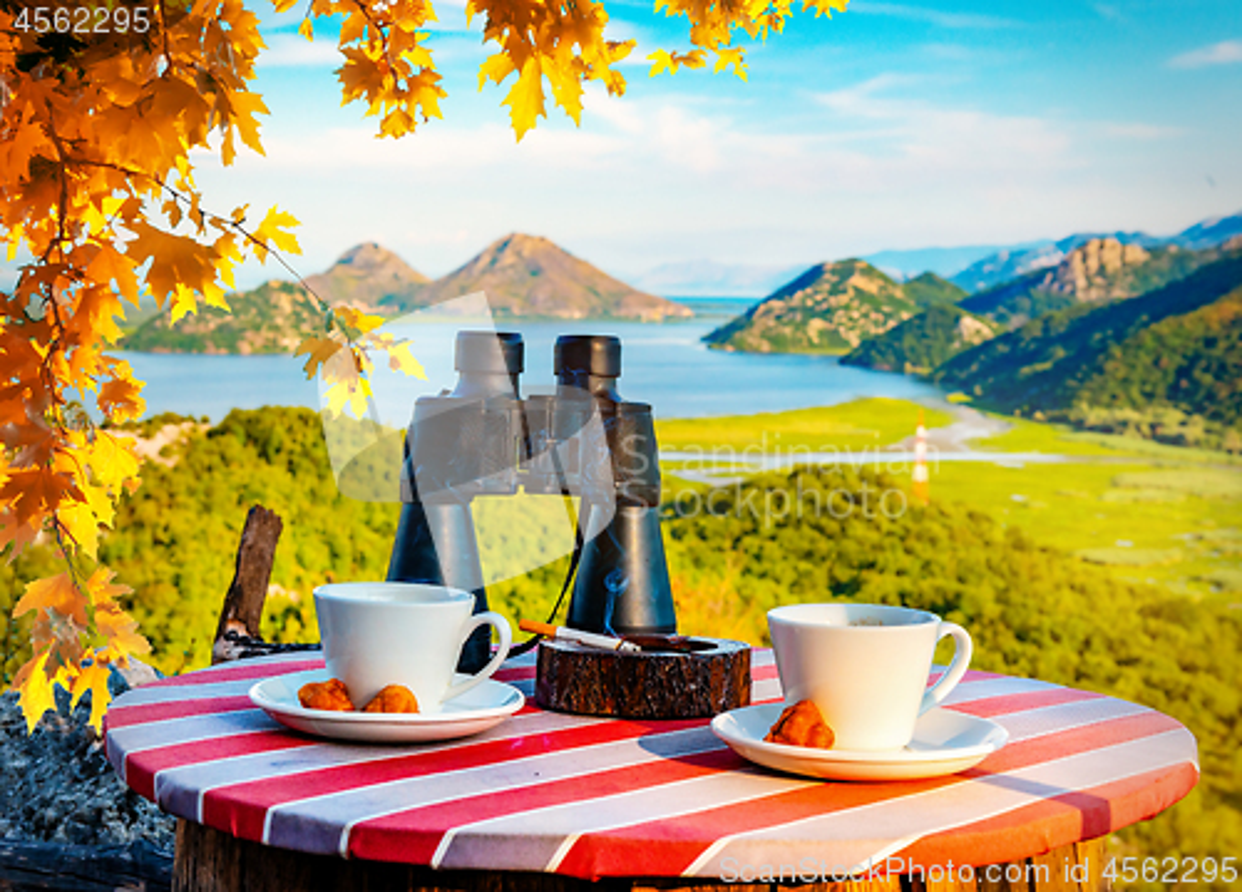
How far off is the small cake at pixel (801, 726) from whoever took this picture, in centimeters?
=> That's 83.8cm.
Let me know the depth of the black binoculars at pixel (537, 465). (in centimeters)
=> It's roughly 108.4cm from the lens.
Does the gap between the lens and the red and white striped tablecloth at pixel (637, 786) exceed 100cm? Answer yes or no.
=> No.
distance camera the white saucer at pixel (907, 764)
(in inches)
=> Around 31.9in.
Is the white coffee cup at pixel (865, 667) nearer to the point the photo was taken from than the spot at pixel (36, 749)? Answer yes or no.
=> Yes.
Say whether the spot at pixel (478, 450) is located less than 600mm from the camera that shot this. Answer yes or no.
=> No.
